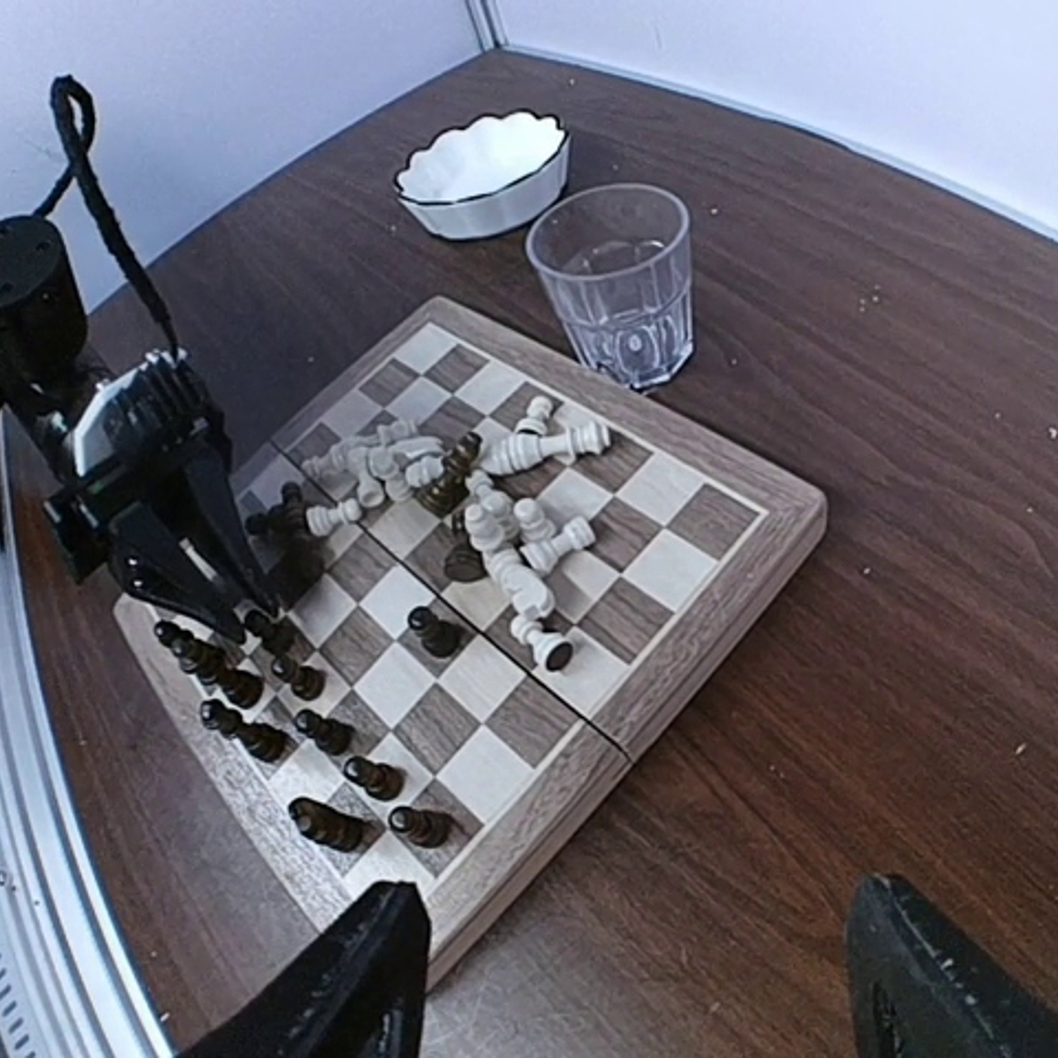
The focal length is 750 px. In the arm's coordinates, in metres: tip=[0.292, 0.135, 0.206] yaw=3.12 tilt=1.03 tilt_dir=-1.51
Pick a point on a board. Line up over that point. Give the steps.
Board: pixel (514, 748)
Spot straight below the gripper: (719, 959)
Offset right in the picture ≈ -0.075 m
Offset up in the picture ≈ 0.085 m
Picture right, in the arm's axes = (cos(yaw), sin(yaw)) = (cos(3.12), sin(3.12)) = (-1.000, 0.022)
Picture up, in the arm's axes = (-sin(yaw), cos(yaw)) = (-0.022, -1.000)
Move = offset right × picture right + offset up × picture up = -0.075 × (-1.000, 0.022) + 0.085 × (-0.022, -1.000) = (0.073, -0.087) m
New position = tip + move = (0.292, 0.135) + (0.073, -0.087) = (0.365, 0.048) m
Distance to move = √(0.073² + (-0.087)²) = 0.114 m
Lined up before moving (within 0.02 m)? 0.114 ≥ 0.02, so no
